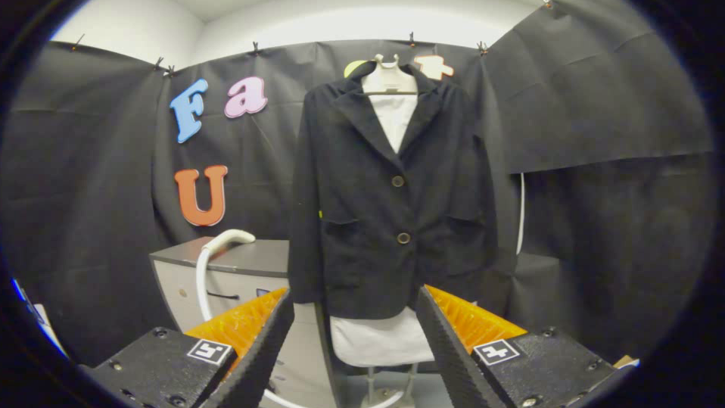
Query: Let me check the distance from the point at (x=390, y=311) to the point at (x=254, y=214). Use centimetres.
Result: 76.3 cm
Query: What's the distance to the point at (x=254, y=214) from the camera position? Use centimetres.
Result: 97.8 cm
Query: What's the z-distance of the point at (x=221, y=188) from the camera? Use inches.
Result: 37.4 in
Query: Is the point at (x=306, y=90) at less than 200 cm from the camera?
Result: yes
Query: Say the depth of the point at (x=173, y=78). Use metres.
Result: 0.857 m
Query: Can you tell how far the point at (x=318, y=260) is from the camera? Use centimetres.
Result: 48.0 cm
